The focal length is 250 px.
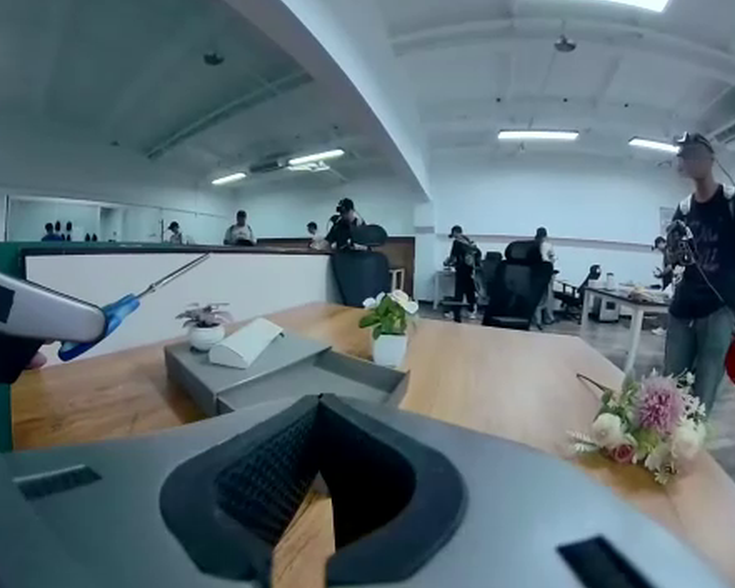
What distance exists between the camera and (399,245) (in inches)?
205.03

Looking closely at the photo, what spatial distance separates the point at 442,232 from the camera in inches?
191.24

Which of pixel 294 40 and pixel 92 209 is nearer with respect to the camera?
pixel 294 40

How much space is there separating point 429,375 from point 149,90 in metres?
4.689

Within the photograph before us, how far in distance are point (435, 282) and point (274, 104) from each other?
13.838 ft

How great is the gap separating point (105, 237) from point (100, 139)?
2.113 m

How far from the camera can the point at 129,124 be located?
2669 mm

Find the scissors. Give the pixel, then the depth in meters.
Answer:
[127,307], 0.139 meters

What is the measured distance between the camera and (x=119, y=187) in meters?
3.452

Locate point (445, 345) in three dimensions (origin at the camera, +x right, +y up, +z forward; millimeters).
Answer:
(198, -130, 639)

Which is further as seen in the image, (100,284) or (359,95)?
(359,95)

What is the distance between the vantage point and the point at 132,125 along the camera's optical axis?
2.757 metres

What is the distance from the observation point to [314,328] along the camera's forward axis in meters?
0.701

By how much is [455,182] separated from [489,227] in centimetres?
107.1

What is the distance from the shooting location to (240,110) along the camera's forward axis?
9.880ft

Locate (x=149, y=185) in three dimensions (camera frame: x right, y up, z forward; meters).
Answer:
(-4.819, 2.413, 4.035)

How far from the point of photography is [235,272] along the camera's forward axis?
650mm

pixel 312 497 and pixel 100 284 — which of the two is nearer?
pixel 312 497
